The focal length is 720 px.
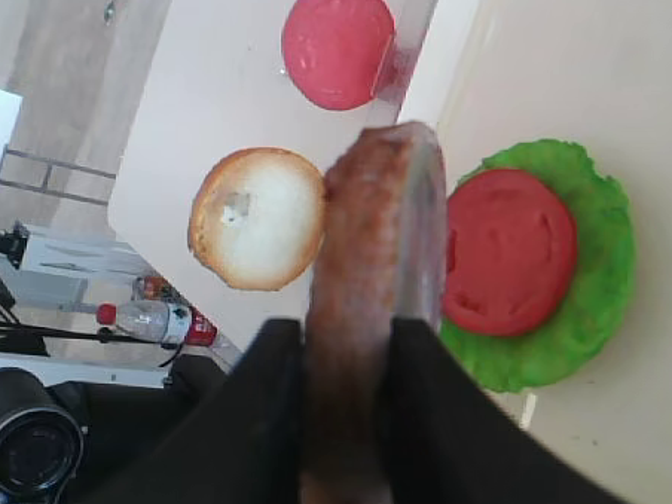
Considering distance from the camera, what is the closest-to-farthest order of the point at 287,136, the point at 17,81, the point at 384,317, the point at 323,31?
the point at 384,317 → the point at 323,31 → the point at 287,136 → the point at 17,81

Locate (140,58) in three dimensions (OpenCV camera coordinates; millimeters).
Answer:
(-988, -978, 3655)

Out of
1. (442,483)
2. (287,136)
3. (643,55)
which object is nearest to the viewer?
(442,483)

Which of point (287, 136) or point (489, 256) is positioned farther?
point (287, 136)

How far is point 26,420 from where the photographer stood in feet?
1.565

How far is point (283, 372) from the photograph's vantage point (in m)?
0.099

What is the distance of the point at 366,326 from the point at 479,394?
0.023 metres

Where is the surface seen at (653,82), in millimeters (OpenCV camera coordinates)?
(145, -77, 327)

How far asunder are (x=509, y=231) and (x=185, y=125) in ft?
1.503

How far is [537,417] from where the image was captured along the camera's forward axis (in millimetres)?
348

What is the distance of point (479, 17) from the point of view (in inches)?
16.43

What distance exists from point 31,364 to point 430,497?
105.9 cm

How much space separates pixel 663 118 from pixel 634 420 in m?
0.133

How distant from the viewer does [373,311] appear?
0.111 meters

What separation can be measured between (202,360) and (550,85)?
0.377 metres

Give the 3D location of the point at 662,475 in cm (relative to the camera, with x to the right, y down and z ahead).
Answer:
(13.2, 9.0, 29.9)

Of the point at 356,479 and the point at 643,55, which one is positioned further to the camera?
the point at 643,55

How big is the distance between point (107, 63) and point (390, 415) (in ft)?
13.532

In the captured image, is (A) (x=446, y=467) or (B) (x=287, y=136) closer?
(A) (x=446, y=467)

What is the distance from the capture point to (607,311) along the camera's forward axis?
0.302 meters

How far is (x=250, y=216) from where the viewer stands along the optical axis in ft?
1.495

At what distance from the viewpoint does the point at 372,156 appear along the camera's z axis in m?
0.122

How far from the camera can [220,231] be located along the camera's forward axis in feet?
1.465
